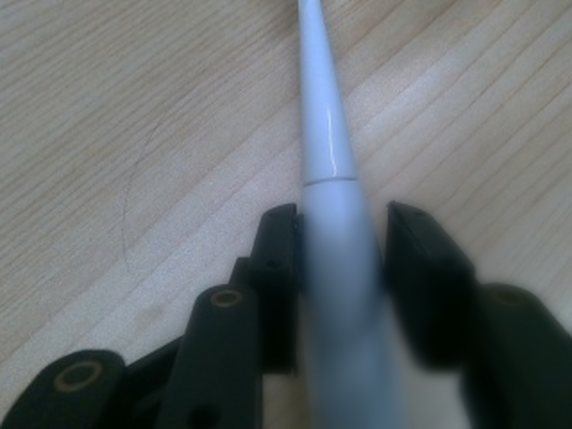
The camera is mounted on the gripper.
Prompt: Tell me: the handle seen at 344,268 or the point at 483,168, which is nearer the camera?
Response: handle seen at 344,268

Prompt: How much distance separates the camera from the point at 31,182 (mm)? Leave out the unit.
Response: 124

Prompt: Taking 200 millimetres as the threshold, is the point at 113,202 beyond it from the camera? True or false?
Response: False.

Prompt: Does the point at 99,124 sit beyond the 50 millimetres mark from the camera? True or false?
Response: True.

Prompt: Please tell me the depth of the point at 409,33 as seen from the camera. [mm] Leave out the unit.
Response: 123

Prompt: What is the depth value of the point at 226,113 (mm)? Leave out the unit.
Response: 123

